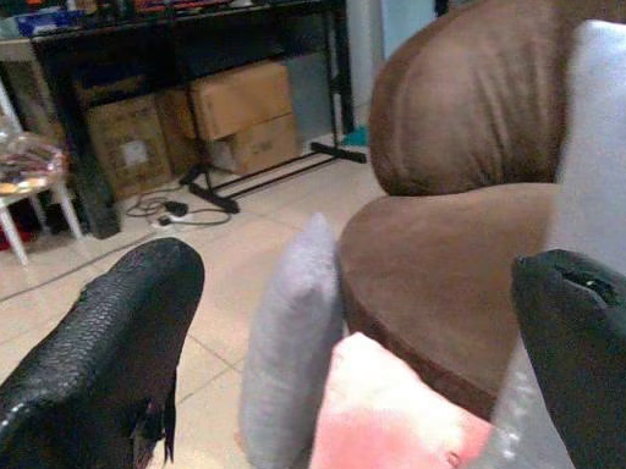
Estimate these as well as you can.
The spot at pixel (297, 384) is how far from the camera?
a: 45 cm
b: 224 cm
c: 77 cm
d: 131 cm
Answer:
c: 77 cm
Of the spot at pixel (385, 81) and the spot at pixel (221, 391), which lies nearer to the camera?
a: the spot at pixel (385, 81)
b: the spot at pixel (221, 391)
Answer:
a: the spot at pixel (385, 81)
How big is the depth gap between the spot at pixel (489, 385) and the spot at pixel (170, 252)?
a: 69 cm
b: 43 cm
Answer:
b: 43 cm
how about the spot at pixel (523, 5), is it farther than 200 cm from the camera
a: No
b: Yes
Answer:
a: No
